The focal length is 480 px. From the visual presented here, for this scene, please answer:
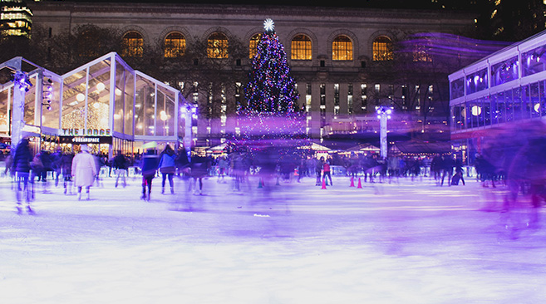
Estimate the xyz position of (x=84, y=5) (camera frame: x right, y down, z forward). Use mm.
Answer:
(-25236, -19645, 64903)

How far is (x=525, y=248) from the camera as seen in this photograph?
5901 millimetres

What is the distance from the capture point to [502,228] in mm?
7778

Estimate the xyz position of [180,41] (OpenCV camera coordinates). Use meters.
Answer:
(-12.67, -15.15, 66.41)

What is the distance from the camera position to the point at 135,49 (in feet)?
204

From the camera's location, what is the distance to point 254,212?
10544mm

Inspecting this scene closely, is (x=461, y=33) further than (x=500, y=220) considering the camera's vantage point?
Yes

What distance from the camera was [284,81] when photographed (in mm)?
34162

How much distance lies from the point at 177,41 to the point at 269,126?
38151 millimetres

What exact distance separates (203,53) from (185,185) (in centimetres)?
3596

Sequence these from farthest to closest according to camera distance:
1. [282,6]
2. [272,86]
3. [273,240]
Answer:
[282,6] > [272,86] > [273,240]

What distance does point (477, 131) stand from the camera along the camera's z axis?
117 ft

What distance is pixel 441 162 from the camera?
74.3ft

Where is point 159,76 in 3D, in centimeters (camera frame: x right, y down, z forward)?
(-1116, -747, 4752)

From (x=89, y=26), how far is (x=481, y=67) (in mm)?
43297

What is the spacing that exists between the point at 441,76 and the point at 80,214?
46362 millimetres

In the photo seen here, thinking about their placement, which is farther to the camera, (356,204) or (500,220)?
(356,204)

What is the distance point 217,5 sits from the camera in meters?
65.5

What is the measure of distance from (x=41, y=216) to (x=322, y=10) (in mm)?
62128

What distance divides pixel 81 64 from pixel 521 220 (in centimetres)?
4409

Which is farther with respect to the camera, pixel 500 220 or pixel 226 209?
pixel 226 209

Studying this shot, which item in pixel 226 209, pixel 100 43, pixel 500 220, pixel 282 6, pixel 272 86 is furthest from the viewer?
pixel 282 6

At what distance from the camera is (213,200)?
1354 cm
